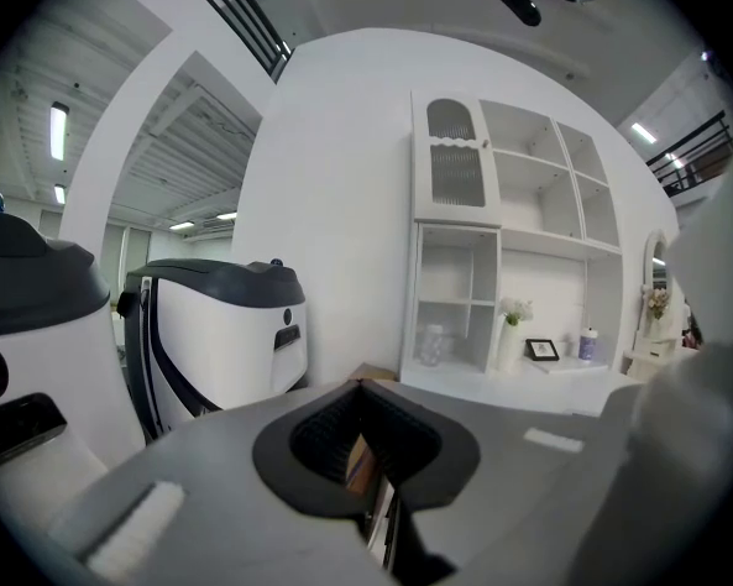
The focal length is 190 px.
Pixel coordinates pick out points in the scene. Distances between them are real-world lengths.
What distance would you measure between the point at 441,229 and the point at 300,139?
109.1 centimetres

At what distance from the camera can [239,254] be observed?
1.043m

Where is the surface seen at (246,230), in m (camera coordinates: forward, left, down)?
(1.031, 0.764, -0.399)

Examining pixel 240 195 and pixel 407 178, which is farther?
pixel 240 195

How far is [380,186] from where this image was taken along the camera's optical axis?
844 millimetres

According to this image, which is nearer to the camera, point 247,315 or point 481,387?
point 247,315

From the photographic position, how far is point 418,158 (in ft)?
1.863

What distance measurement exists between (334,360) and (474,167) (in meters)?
1.017

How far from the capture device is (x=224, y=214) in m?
3.121

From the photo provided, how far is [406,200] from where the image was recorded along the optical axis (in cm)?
81.7

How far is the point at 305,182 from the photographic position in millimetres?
936

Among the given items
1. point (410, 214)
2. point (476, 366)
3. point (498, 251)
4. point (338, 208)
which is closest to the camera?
point (498, 251)

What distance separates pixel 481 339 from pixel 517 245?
0.435 metres

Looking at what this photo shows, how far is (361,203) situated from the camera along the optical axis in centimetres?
86.5

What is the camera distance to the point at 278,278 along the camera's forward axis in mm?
532

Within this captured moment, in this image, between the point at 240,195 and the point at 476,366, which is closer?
the point at 476,366

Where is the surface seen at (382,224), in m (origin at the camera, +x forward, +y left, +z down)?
(0.842, -0.076, -0.322)

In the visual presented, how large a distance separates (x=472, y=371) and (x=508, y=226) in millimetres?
513

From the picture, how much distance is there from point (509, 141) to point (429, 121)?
57.4cm

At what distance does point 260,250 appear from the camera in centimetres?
100.2

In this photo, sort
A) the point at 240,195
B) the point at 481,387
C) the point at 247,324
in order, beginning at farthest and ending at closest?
the point at 240,195 > the point at 481,387 > the point at 247,324

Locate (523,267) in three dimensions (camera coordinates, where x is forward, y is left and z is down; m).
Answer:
(0.732, -0.742, -0.117)

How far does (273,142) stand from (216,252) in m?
4.184
